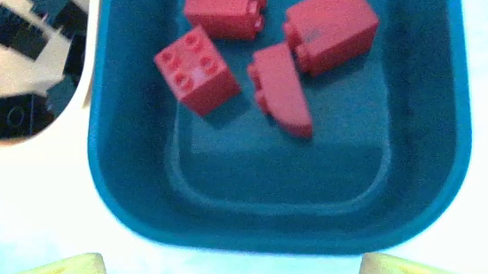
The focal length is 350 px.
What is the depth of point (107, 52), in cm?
17.5
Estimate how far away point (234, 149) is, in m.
0.215
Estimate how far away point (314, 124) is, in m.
0.206
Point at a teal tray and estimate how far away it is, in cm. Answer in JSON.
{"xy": [125, 172], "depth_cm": 17.9}
